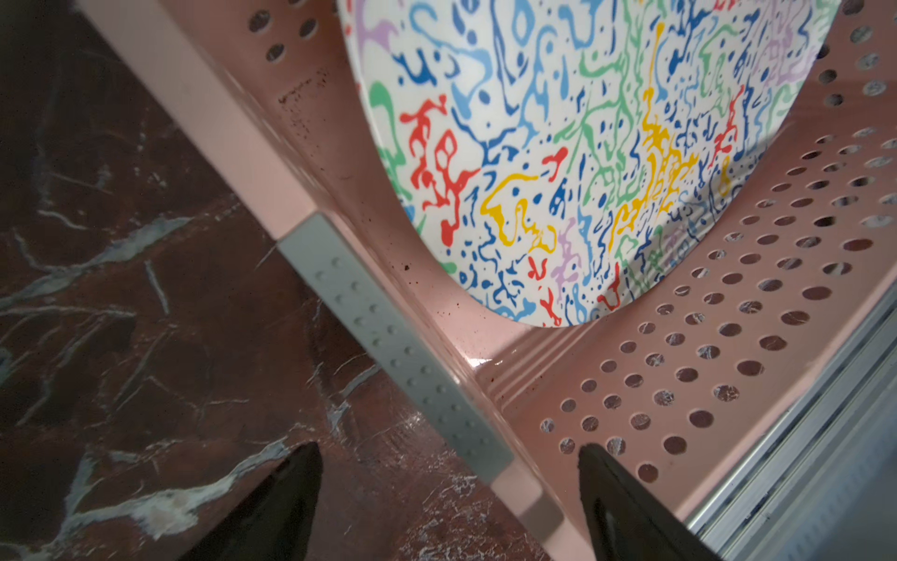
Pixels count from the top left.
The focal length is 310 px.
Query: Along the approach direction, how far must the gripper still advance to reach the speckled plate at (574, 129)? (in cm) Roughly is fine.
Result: 8 cm.
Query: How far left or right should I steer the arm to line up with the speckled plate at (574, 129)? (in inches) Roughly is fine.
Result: Right: 2 in.
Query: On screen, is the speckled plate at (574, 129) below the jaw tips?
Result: No.
